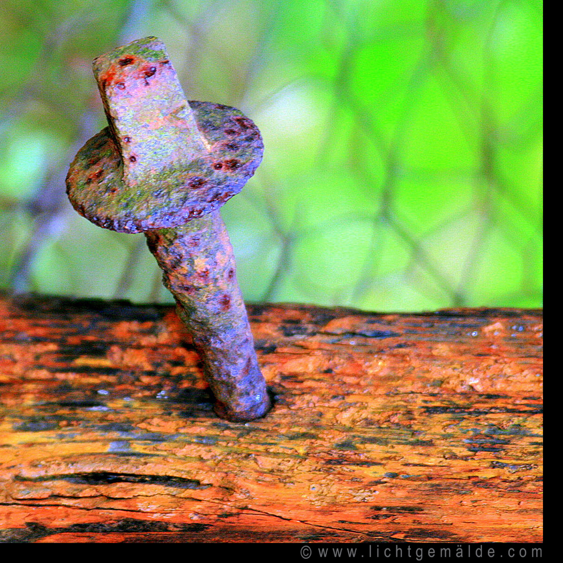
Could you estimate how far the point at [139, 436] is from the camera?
Roughly 156 millimetres from the viewpoint.
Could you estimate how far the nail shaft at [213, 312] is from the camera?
Roughly 147 millimetres from the viewpoint.
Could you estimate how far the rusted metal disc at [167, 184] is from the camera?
Roughly 131 millimetres from the viewpoint.
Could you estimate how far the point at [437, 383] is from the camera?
Roughly 159 millimetres from the viewpoint.
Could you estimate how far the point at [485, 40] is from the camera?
Roughly 195 millimetres from the viewpoint.
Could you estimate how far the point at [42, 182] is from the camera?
Roughly 211 millimetres from the viewpoint.
